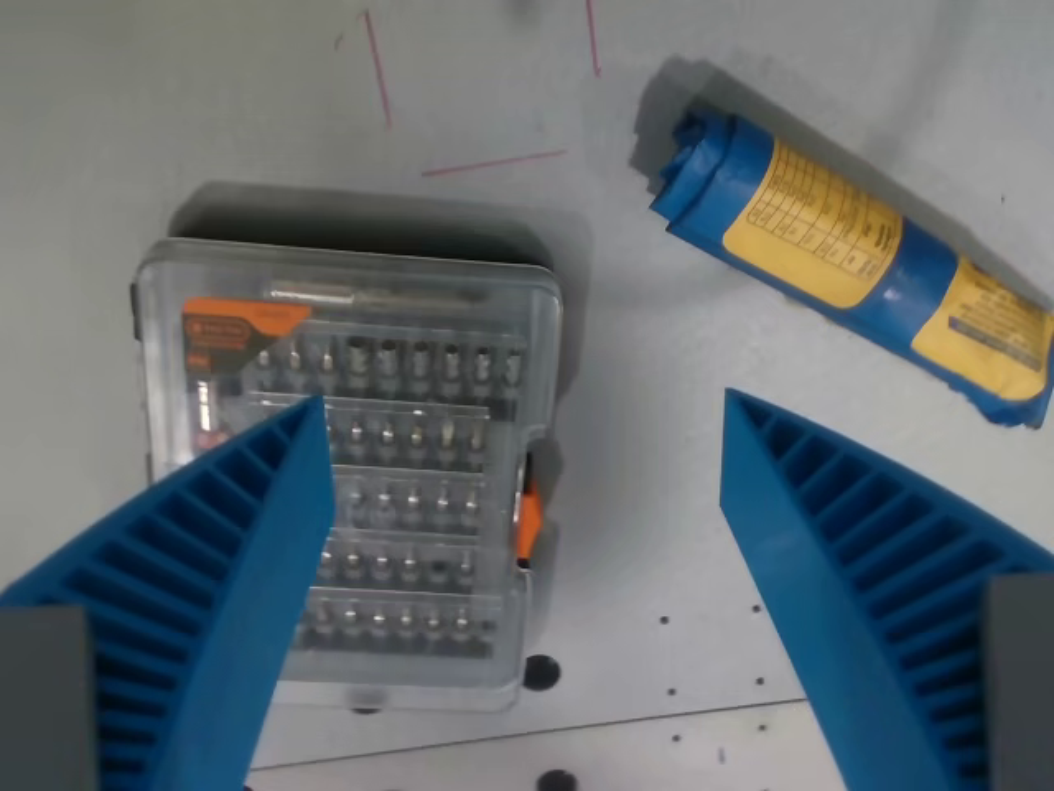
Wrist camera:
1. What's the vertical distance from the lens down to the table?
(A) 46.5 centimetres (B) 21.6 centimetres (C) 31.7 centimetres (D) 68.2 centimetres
C
